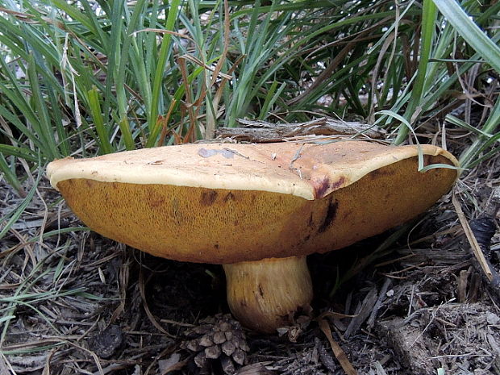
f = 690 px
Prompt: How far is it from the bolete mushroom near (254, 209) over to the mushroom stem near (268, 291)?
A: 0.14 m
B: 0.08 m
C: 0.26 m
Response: B

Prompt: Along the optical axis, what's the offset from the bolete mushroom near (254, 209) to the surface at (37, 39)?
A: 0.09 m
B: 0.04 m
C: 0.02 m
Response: A

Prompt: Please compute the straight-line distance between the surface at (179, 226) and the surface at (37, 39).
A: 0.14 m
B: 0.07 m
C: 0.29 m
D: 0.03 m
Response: A

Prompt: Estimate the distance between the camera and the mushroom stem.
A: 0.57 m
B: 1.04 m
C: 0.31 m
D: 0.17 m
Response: C

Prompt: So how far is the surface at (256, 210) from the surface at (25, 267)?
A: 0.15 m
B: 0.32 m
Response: A

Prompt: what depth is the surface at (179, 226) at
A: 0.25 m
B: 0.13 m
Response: A

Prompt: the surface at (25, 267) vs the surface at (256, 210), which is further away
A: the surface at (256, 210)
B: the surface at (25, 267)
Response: B

